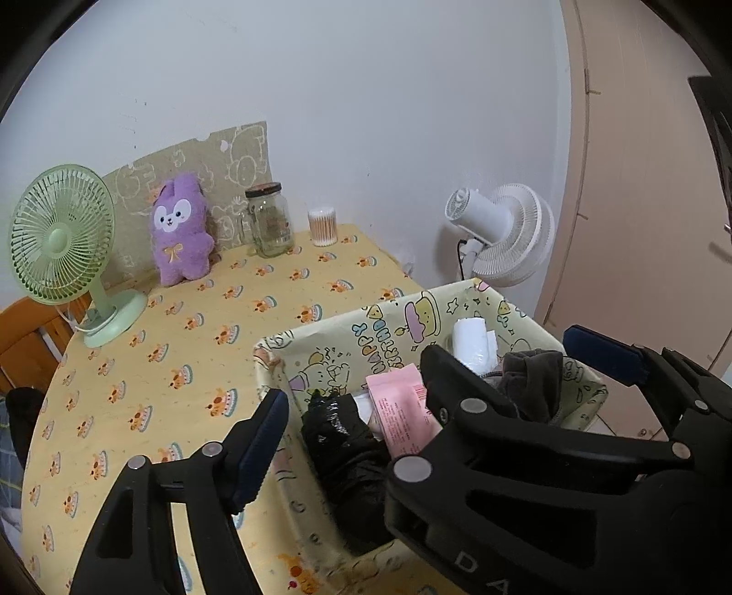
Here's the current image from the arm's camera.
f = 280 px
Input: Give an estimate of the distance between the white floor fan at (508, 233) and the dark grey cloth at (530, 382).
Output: Just about 0.604 meters.
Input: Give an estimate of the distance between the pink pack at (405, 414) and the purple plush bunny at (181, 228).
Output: Just about 0.518 meters.
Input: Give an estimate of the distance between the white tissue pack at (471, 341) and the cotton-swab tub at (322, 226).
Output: Just about 0.427 meters.
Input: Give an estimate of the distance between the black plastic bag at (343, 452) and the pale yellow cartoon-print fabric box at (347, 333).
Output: Just about 0.084 meters.
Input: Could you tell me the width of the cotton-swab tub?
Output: Probably around 0.056 meters.
